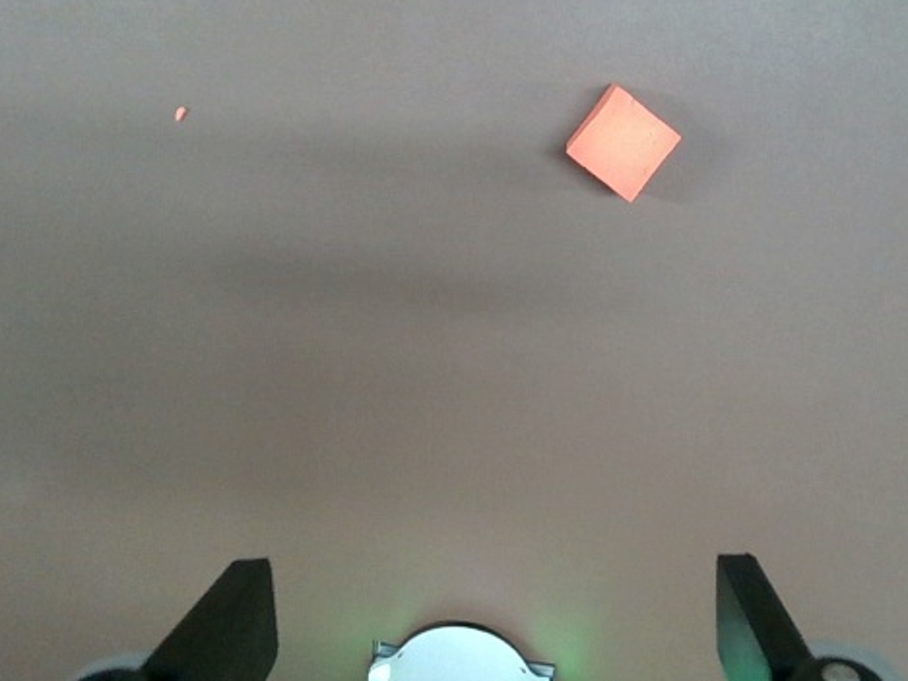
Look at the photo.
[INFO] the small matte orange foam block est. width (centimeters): 6.5
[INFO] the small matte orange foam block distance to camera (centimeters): 57.0
